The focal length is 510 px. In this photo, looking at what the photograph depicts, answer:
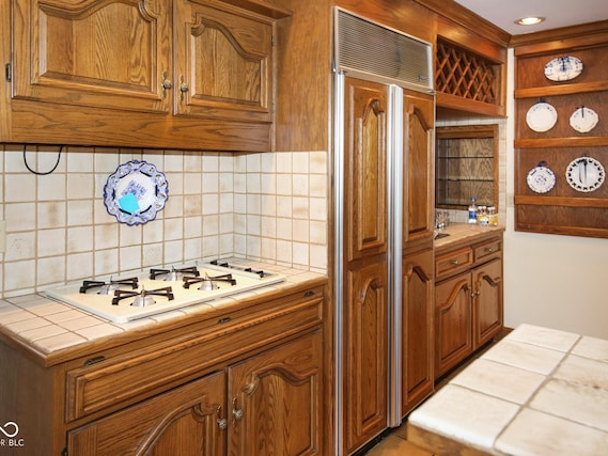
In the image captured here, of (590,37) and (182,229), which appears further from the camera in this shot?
(590,37)

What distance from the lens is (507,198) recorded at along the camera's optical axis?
12.6ft

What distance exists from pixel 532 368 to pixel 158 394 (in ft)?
3.54

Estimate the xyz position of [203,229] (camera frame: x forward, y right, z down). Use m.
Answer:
(2.47, -0.48, 0.01)

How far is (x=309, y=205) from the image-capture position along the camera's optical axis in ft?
7.29

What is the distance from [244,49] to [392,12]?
0.80 meters

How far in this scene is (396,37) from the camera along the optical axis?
8.03 feet

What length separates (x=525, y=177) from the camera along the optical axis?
3759 mm

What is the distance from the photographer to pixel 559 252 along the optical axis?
365 cm

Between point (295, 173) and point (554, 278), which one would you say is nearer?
point (295, 173)

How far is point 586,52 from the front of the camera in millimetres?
3455

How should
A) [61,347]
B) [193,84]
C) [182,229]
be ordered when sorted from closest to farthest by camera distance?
[61,347] → [193,84] → [182,229]

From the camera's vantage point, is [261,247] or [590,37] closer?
[261,247]

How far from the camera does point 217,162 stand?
2511 mm

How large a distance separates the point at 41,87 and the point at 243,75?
0.84 m

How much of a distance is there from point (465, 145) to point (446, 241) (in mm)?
1409

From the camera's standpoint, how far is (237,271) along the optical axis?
7.29 ft

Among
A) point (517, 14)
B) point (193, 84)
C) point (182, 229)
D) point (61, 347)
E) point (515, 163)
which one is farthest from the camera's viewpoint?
point (515, 163)

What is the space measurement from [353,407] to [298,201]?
96cm

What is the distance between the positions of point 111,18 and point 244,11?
1.99 feet

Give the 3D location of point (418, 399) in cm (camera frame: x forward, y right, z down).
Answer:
(276, 62, 93)

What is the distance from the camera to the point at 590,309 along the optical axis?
11.6 feet

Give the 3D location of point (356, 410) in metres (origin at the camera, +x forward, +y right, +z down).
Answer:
(2.33, 0.24, 0.83)
